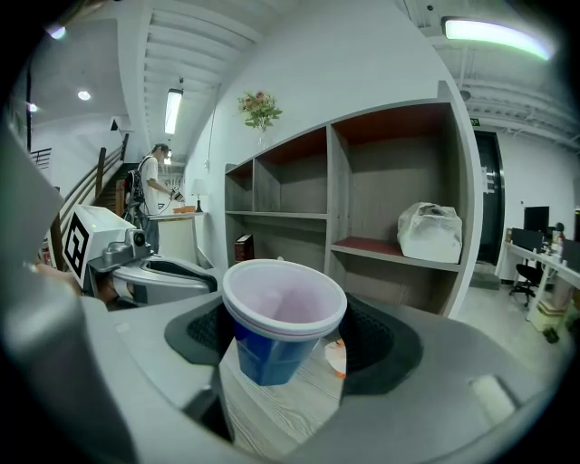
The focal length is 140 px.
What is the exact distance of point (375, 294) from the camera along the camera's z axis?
0.339 meters

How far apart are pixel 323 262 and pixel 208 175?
1.606 metres

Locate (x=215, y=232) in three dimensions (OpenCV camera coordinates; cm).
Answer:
(-77.6, 3.5, 130.4)

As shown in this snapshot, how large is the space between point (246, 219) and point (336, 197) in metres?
0.624

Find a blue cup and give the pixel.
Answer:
[276,321]

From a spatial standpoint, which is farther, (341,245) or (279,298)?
(341,245)

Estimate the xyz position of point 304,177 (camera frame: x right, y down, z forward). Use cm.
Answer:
(5.2, -18.9, 47.8)

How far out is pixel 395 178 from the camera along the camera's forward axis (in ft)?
0.927

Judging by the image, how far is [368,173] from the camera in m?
0.328

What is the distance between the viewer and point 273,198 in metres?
0.552

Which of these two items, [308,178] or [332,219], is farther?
[308,178]

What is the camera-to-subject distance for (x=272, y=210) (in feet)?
1.826

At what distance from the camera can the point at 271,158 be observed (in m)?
0.474

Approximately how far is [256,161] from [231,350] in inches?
24.04

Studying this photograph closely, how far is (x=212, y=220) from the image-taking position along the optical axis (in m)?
1.346

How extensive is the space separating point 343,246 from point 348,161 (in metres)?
0.231

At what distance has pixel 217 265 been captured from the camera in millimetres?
1366

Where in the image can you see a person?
(149, 181)

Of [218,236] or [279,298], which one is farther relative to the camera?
[218,236]
